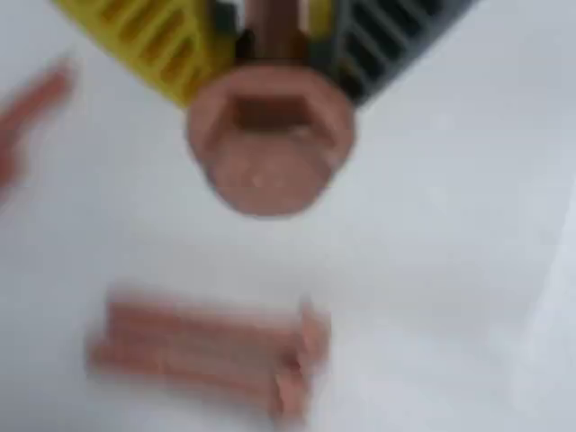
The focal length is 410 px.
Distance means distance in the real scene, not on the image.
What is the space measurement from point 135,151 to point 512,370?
298 millimetres

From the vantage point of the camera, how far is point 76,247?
0.899 ft

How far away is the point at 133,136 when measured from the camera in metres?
0.269

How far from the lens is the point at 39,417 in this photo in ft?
0.922

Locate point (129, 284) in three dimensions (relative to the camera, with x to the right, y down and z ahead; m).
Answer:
(-0.100, 0.050, 0.276)

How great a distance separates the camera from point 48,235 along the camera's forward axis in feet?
0.898

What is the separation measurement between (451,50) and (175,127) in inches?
7.35

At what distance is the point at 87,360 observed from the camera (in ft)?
0.907

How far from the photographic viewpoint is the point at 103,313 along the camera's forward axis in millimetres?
277

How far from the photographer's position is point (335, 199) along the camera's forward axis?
27.4 cm

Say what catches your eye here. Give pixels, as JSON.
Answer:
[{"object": "copper bolt", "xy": [269, 148]}]

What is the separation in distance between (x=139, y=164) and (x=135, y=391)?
0.155 metres

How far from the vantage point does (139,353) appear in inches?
10.85

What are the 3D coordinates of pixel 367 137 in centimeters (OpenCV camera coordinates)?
(5.9, -4.9, 27.2)

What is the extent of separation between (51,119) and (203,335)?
17.3cm
